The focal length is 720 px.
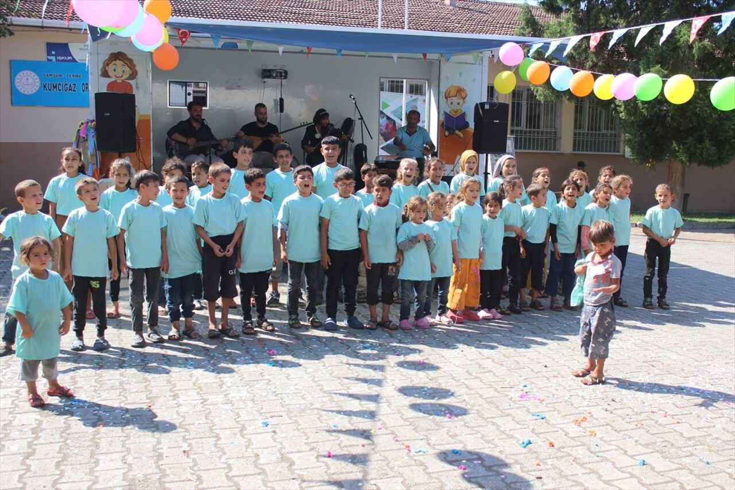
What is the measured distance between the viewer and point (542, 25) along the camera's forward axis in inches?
762

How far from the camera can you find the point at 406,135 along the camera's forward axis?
1170cm

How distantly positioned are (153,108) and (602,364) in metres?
9.45

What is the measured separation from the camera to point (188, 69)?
494 inches

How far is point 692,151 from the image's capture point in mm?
17344

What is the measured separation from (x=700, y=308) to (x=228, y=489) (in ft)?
21.5

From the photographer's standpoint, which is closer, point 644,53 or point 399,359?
point 399,359

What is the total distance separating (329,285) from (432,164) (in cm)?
213

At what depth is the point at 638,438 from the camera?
455 cm

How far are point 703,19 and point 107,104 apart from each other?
6535 millimetres

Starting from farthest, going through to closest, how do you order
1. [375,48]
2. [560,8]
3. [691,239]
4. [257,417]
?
[560,8] → [691,239] → [375,48] → [257,417]

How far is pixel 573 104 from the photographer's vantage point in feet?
69.1

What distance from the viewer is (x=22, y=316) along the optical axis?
4.58 metres

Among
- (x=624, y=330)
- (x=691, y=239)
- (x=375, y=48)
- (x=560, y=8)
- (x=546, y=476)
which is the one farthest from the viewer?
(x=560, y=8)

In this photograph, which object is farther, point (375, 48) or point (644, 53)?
point (644, 53)

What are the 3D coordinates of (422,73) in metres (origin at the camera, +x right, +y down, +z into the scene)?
(0.97, -3.03, 12.73)

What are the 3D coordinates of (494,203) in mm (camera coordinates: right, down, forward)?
(1308, -431, 7402)

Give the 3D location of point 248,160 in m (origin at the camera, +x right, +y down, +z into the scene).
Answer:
(-1.28, -0.91, 7.78)

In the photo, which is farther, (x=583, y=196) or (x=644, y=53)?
(x=644, y=53)

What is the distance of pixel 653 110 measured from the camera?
678 inches

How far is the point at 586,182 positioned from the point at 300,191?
3718mm

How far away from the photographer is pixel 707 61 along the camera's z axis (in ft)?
54.9

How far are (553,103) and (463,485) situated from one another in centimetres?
1876
